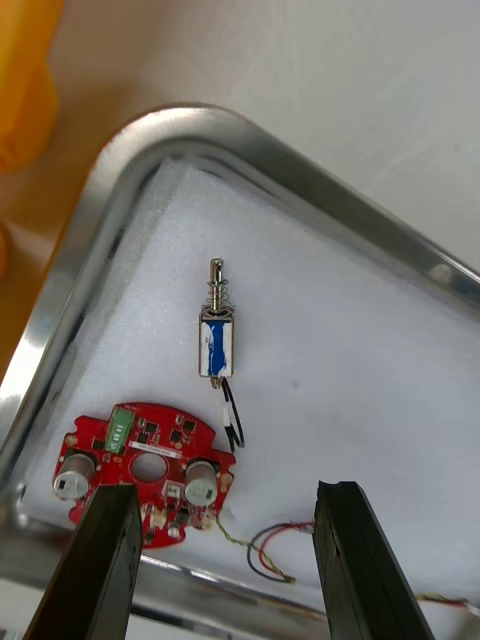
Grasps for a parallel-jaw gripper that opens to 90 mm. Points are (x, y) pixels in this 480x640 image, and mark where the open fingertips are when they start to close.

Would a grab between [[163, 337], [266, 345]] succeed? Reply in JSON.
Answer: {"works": true}

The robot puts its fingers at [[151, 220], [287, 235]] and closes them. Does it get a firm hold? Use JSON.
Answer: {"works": false, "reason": "misses"}

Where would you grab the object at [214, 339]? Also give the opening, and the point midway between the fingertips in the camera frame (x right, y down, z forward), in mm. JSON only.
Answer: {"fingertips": [[174, 313], [257, 313]], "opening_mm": 37, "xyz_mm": [-7, 2, 178]}

